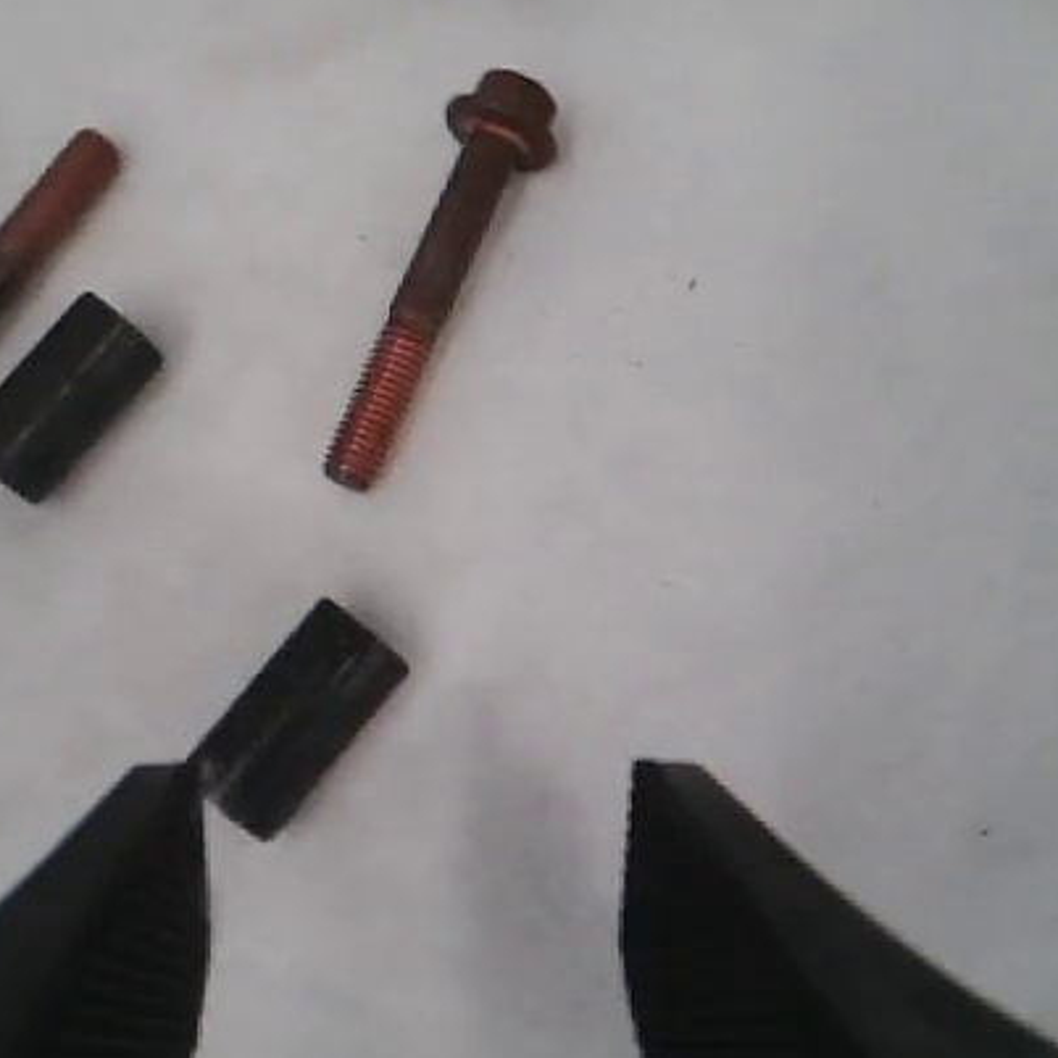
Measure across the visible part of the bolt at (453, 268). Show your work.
Real size ≈ 7.1 cm
Edge pixels: (386, 465), (521, 74)
Size in the image = √((521 - 386)² + (465 - 74)²) = 414 px
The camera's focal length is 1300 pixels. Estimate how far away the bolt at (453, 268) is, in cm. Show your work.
Distance = focal length × real size / size in the image = 1300 × 7.1 / 414 = 22.3 cm
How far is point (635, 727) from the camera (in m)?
0.198
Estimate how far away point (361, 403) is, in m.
0.213
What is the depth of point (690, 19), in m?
0.236
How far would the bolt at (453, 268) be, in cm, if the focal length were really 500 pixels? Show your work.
Distance = focal length × real size / size in the image = 500 × 7.1 / 414 = 8.6 cm
